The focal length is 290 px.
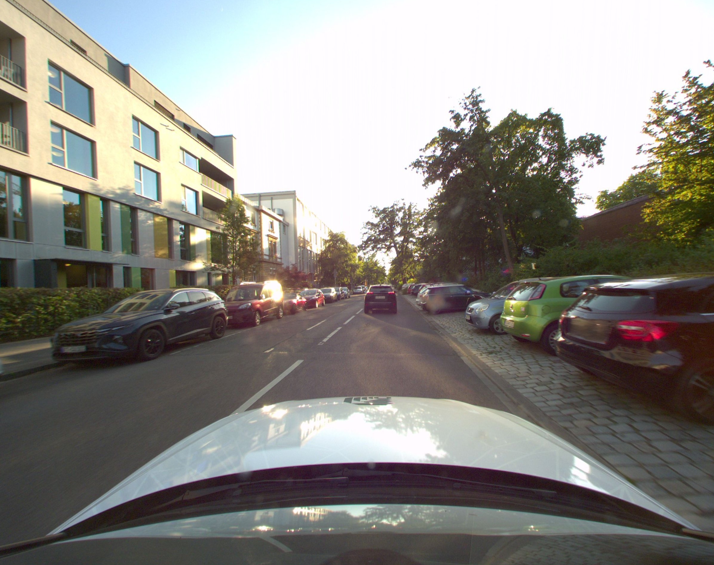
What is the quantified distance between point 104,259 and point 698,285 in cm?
2240

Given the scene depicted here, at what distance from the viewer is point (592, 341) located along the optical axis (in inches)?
136

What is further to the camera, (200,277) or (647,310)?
(200,277)

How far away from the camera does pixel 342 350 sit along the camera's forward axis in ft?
22.5

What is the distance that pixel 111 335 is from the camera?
6077 mm

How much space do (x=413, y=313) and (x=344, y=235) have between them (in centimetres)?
4852

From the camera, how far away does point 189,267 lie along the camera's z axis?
2338 centimetres

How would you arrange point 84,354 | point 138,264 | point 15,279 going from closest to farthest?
point 84,354
point 15,279
point 138,264

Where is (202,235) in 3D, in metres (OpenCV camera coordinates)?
(-13.23, -3.95, 25.29)

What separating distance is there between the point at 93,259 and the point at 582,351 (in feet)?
69.5

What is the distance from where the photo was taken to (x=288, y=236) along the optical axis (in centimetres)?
5021

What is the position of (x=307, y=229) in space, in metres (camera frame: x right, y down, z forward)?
(-9.61, -10.09, 56.94)

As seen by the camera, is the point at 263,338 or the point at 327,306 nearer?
the point at 263,338

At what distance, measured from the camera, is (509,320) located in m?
6.22

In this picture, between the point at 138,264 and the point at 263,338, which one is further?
the point at 138,264

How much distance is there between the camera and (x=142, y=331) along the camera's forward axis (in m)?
6.47

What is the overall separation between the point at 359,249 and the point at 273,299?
1854 inches

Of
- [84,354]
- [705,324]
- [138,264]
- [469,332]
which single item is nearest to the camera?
[705,324]

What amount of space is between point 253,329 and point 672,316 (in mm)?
10950

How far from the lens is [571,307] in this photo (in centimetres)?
398

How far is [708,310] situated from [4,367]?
29.7 ft

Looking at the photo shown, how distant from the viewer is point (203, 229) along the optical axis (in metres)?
25.4

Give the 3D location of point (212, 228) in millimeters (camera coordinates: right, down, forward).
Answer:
(-12997, -4803, 26516)
